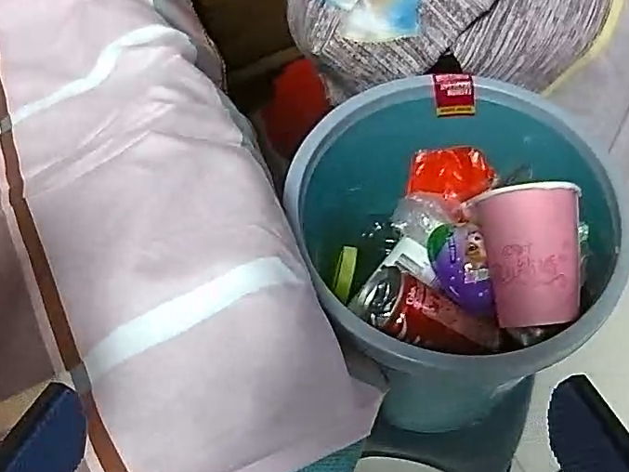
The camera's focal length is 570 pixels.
If the red can at (x=390, y=301) were slid straight toward the pink paper cup at (x=530, y=226), would it move left or right across the image?
right
Turning the picture 90 degrees anticlockwise into portrait, which half would hold the pink paper cup at (x=530, y=226), the top or bottom?
top
